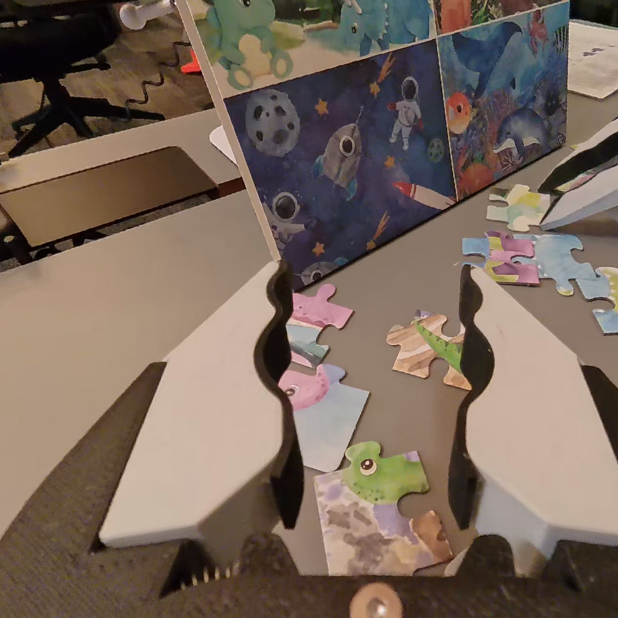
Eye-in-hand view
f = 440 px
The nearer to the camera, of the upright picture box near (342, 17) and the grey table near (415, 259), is the upright picture box.
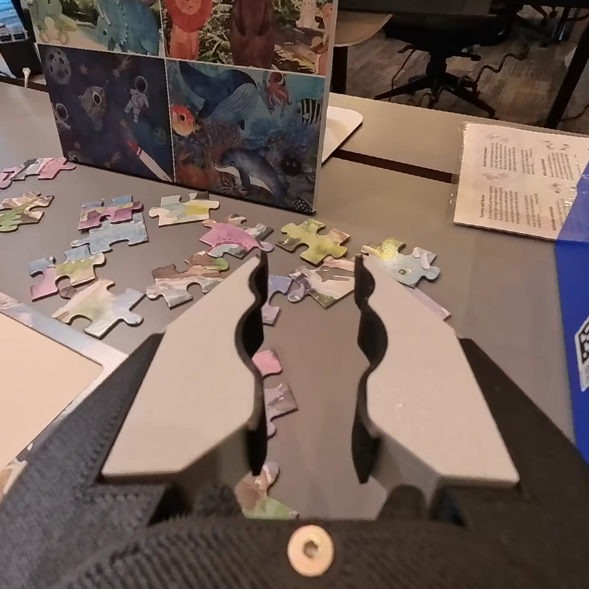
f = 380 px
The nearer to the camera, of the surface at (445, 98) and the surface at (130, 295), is the surface at (130, 295).
